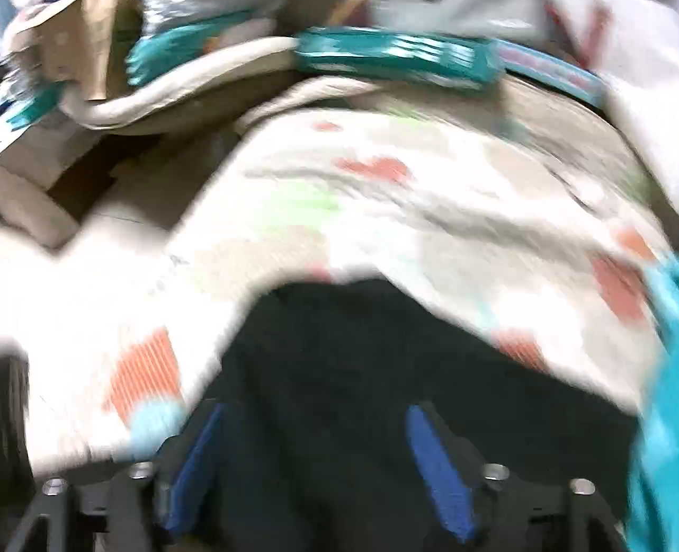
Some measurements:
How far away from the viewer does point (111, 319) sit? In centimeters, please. Close to 67.9 cm.
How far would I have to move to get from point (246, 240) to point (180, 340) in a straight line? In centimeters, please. Roughly 12.2 cm.
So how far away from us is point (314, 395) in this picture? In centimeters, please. Point (314, 395) sits about 22.8 cm away.
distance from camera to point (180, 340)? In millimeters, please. About 258 mm.
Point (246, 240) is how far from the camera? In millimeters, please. It's 324 mm away.
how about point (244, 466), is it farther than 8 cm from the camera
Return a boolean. True
